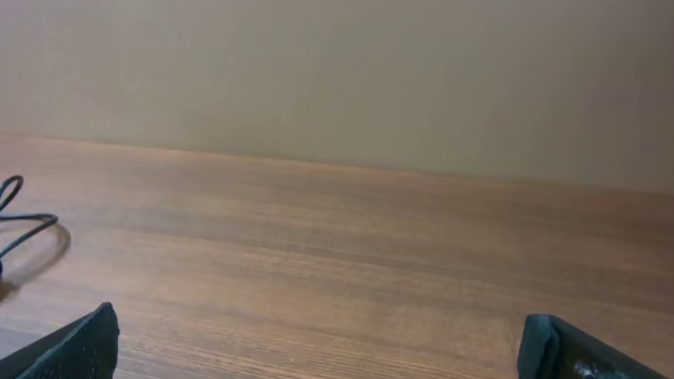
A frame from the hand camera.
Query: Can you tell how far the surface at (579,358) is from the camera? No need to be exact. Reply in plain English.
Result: The surface at (579,358) is at a depth of 8 centimeters.
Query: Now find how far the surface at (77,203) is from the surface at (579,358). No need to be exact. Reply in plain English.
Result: Measured point to point, the surface at (579,358) and the surface at (77,203) are 57 centimeters apart.
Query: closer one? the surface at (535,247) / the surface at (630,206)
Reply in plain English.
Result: Out of the surface at (535,247) and the surface at (630,206), closest to the camera is the surface at (535,247).
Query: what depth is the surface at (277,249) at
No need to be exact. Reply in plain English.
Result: The depth of the surface at (277,249) is 45 centimeters.
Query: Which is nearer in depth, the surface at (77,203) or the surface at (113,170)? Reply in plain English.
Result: Looking at the surface at (77,203) and the surface at (113,170), what sits nearer the lens is the surface at (77,203).
